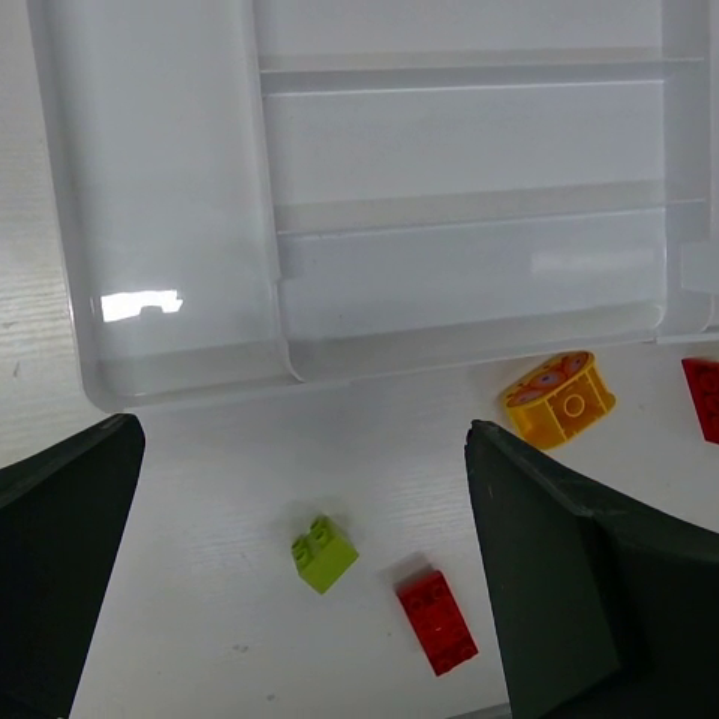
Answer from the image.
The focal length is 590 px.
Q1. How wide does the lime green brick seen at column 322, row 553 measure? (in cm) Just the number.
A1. 3.4

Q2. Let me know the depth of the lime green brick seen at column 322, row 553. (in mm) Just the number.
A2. 335

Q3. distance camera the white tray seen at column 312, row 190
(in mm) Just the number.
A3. 334

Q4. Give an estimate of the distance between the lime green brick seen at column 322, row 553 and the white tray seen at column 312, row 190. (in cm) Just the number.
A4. 20.6

